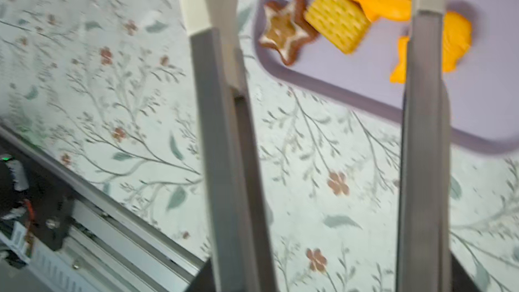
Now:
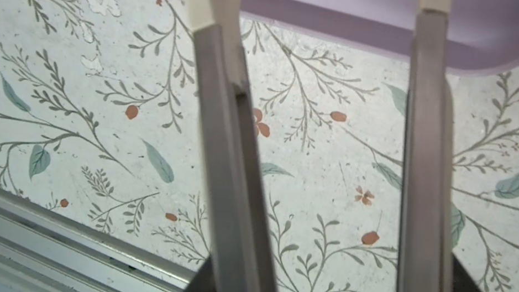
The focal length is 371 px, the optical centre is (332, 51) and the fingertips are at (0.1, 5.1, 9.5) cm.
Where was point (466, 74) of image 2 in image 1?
[486, 158]
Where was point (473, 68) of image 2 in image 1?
[490, 153]
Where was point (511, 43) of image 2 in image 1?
[515, 138]
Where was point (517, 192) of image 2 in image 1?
out of view
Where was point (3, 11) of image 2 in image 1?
[186, 91]
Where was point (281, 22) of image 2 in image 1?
[366, 112]
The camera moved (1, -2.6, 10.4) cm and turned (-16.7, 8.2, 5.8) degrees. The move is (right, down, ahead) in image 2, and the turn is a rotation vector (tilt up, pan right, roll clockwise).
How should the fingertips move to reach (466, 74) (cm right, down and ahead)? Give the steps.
Same point in image 1: (486, 158)
Lens distortion: small, but non-square pixels can throw off triangulation
Depth by eye ~ 15.4 cm
Right of the camera = (x - centre x) * depth / focal length = (466 - 332) * 15.4 / 371 = 5.6 cm
Down from the camera = (y - centre y) * depth / focal length = (74 - 51) * 15.4 / 371 = 1.0 cm
Offset = (right, down, depth) - fingertips = (5.6, 1.0, 15.4) - (0.1, 5.1, 9.5) = (5.5, -4.1, 5.9) cm
Would the fingertips close on that exact spot? no
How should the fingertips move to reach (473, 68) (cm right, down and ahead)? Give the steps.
Same point in image 1: (490, 153)
Lens distortion: small
Without the rotation = (490, 153) rotated by (16.7, -8.2, -5.8) degrees = (430, 28)
Parallax in x = 430 - 473 = -43 px
Pixels from centre = 430 - 332 = 98 px
Depth = (focal length * move right - pixels from centre * move ahead) / parallax = (371 * 1 - 98 * 10.4) / (-43) = (371 - 1019.2) / (-43) = -648.2 / (-43) = 15.1 cm
Right of the camera = (x - centre x) * depth / focal length = (473 - 332) * 15.1 / 371 = 5.7 cm
Down from the camera = (y - centre y) * depth / focal length = (68 - 51) * 15.1 / 371 = 0.7 cm
Offset = (right, down, depth) - fingertips = (5.7, 0.7, 15.1) - (0.1, 5.1, 9.5) = (5.6, -4.4, 5.6) cm
Would the fingertips close on that exact spot? no
